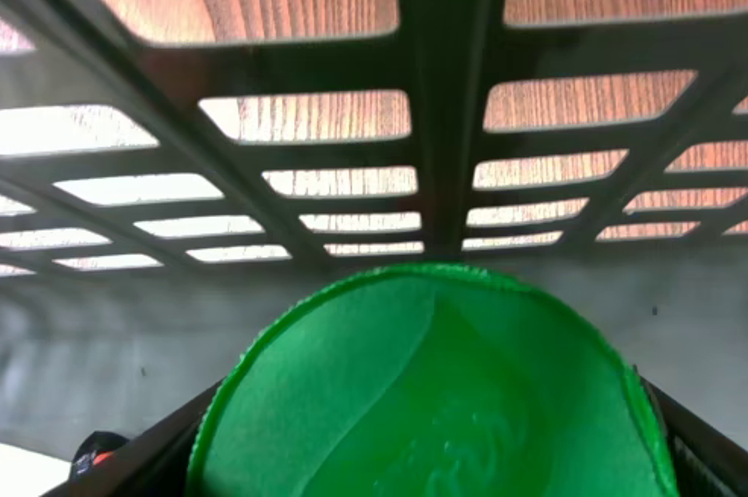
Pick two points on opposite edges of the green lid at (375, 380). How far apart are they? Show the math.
True size: about 5.5 cm
Edge pixels: (226, 380), (638, 380)
Size in the image = 638 - 226 = 412 px
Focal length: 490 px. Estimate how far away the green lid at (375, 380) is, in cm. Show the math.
Distance = focal length * true size / size in the image = 490 * 5.5 / 412 = 6.5 cm
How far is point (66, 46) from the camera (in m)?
0.050
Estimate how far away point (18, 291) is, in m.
0.150
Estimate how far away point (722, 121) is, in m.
0.073
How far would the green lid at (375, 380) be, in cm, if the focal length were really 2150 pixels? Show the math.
Distance = focal length * true size / size in the image = 2150 * 5.5 / 412 = 28.7 cm
